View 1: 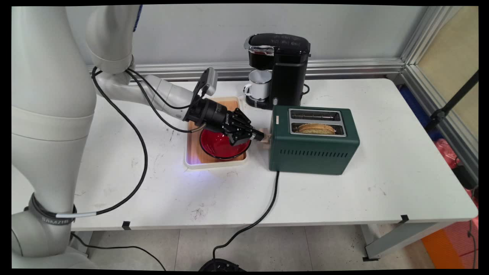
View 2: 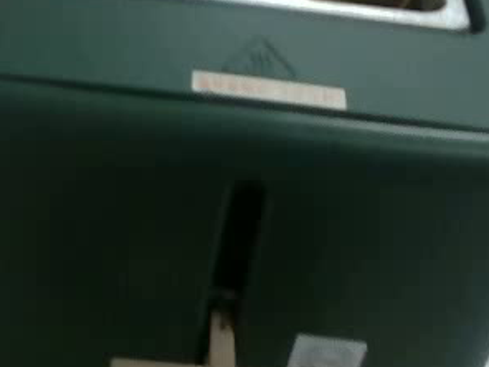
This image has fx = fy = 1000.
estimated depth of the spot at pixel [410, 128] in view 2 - 19.6 centimeters.
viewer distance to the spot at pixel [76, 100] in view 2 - 18.8 centimeters.
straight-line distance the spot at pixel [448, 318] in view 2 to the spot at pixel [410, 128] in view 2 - 4.8 centimeters.
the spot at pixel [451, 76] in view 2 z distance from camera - 20.8 centimeters.
